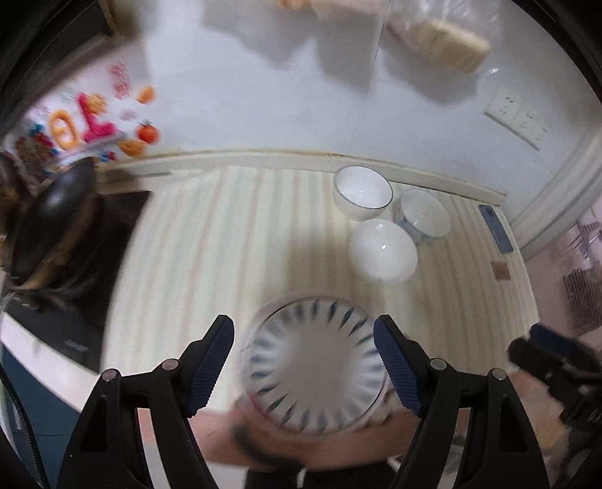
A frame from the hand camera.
point (476,195) distance from viewpoint (metres) = 0.50
point (348,438) depth (from camera) (metres) = 0.25
point (177,306) or point (362,378) in front = point (362,378)
point (175,172) depth estimate (metres) = 0.44
